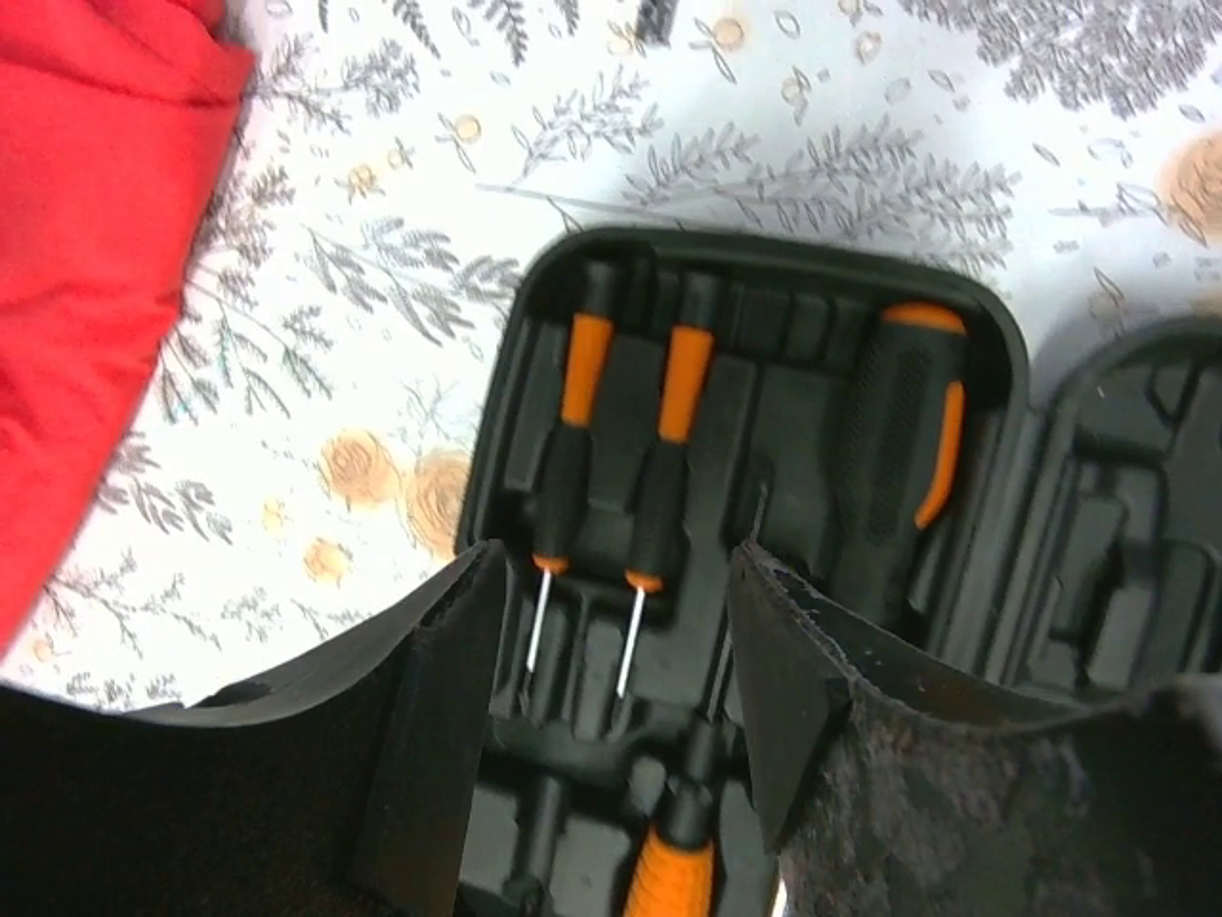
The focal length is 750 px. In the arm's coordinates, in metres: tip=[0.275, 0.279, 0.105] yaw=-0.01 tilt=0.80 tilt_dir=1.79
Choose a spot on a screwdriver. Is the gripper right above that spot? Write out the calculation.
Screwdriver: pixel (892, 469)
Spot straight below the gripper: (673, 506)
Offset right in the image ≈ 0.060 m
Offset up in the image ≈ 0.014 m
Image right, in the arm's axes = (cos(yaw), sin(yaw)) = (cos(-0.01), sin(-0.01)) = (1.000, -0.010)
Image up, in the arm's axes = (-sin(yaw), cos(yaw)) = (0.010, 1.000)
Move = offset right × image right + offset up × image up = 0.060 × (1.000, -0.010) + 0.014 × (0.010, 1.000) = (0.060, 0.013) m
New position = tip + move = (0.275, 0.279) + (0.060, 0.013) = (0.335, 0.292) m
Length of the move = √(0.060² + 0.013²) = 0.061 m
Lined up (within 0.02 m)? 0.061 ≥ 0.02, so no
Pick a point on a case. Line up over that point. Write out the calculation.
Case: pixel (1062, 577)
Spot straight below the gripper: (673, 506)
Offset right in the image ≈ 0.107 m
Offset up in the image ≈ -0.017 m
Image right, in the arm's axes = (cos(yaw), sin(yaw)) = (cos(-0.01), sin(-0.01)) = (1.000, -0.010)
Image up, in the arm's axes = (-sin(yaw), cos(yaw)) = (0.010, 1.000)
Move = offset right × image right + offset up × image up = 0.107 × (1.000, -0.010) + (-0.017) × (0.010, 1.000) = (0.107, -0.018) m
New position = tip + move = (0.275, 0.279) + (0.107, -0.018) = (0.382, 0.261) m
Length of the move = √(0.107² + (-0.018)²) = 0.109 m
Already lined up (within 0.02 m)? 0.109 ≥ 0.02, so no
